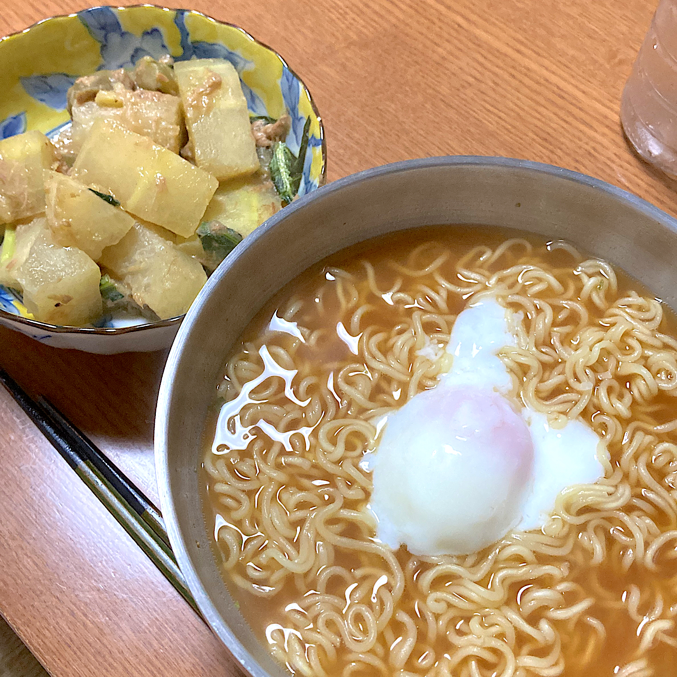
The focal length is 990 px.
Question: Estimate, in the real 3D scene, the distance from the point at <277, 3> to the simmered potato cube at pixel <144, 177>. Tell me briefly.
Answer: I get 5.1 in.

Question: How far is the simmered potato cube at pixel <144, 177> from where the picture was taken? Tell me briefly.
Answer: That's 13.7 in.

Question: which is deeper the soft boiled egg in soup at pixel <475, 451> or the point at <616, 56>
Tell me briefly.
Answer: The point at <616, 56>, it's more distant.

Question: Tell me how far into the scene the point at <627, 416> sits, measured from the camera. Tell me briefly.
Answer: Its depth is about 13.1 in.

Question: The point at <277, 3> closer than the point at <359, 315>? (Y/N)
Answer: N

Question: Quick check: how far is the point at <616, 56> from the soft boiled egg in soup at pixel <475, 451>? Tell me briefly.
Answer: Estimated: 7.8 in.

